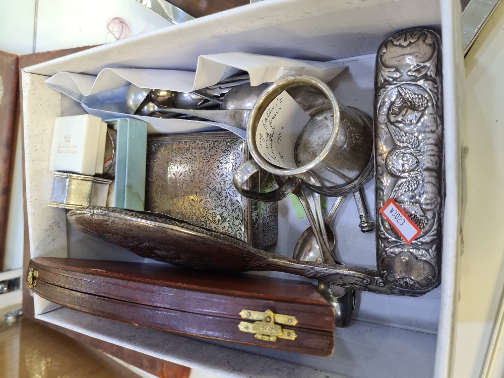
[request] How long would a straight line from the silver mug at (315, 143) to the silver cigarette case at (208, 185) be? Give it in centimetres. Round it. Reply in plain English.
[reply] approx 11 cm
[request] How long would a straight line from the wooden box at (192, 302) to the handwritten note at (280, 130) be? Give it in centimetres. Round it. Reply in plain English.
[reply] approx 14 cm
[request] From the camera's point of view, is the wooden box at (192, 302) or the silver cigarette case at (208, 185) farther away? Reply in plain English.
[reply] The silver cigarette case is the farther one.
[request] Could you tell me whether the silver mug at (315, 143) would fit into a gap 10 cm wide? True or false?
[reply] True.
[request] How wide is the silver cigarette case at (208, 185), for grasping purposes? Give it in centimetres. Round it. Reply in plain English.
[reply] 8 cm wide.
[request] What's larger, the silver cigarette case at (208, 185) or the wooden box at (192, 302)? Reply in plain English.
[reply] The wooden box comes out bigger.
[request] Give the true size of the silver spoon at (324, 288) along its longest axis. Give it in centimetres. Round it. Reply in plain English.
[reply] It measures roughly 12 cm.
[request] Where along the depth axis is the handwritten note at (280, 130), counting from the camera? Give it in centimetres. Round it. Reply in plain English.
[reply] The depth is 38 cm.
